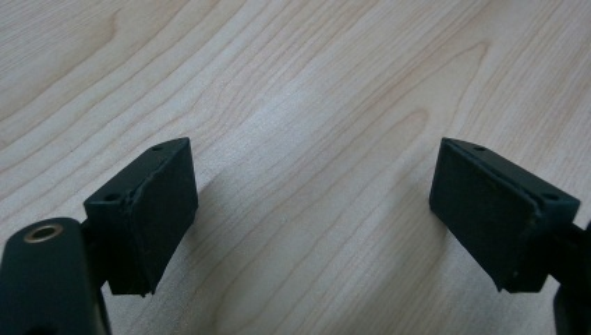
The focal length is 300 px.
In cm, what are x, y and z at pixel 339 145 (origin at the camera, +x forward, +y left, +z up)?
(11.4, -1.6, 0.8)

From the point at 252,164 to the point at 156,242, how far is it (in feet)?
0.162

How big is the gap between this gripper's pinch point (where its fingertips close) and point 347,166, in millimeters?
15

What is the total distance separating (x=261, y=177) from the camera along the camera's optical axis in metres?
0.109

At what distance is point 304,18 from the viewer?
13.8 cm

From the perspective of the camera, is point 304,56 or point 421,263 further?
point 304,56

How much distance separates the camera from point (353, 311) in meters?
0.093

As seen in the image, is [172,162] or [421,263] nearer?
[172,162]

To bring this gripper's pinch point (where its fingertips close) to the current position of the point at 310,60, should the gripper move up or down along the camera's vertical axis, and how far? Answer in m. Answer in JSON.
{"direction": "up", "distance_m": 0.041}

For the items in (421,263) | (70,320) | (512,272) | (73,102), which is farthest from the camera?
(73,102)

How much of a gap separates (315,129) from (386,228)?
0.147 feet

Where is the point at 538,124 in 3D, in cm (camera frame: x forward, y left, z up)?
(11.9, -9.7, 1.7)

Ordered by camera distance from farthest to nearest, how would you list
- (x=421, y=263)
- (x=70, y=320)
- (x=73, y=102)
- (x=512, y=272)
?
(x=73, y=102) > (x=421, y=263) > (x=512, y=272) > (x=70, y=320)

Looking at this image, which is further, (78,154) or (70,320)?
(78,154)

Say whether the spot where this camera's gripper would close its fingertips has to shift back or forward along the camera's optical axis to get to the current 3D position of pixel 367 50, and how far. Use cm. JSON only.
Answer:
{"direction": "forward", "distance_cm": 2.4}

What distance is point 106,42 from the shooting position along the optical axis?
13.2cm

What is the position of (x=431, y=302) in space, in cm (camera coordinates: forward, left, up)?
(9.5, -4.3, -4.2)

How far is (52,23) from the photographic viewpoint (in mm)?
136

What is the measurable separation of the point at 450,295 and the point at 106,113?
0.139m

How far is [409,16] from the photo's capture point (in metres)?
0.140

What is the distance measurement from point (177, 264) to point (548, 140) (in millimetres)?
144

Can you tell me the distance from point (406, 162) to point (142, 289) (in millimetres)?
92

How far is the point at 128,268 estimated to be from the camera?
6.2 centimetres

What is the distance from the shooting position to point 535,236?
6.3 cm

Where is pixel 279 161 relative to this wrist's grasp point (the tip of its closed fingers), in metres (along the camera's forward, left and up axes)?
(0.004, 0.011, -0.002)

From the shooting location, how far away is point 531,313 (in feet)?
0.305

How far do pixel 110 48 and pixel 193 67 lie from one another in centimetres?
3.9
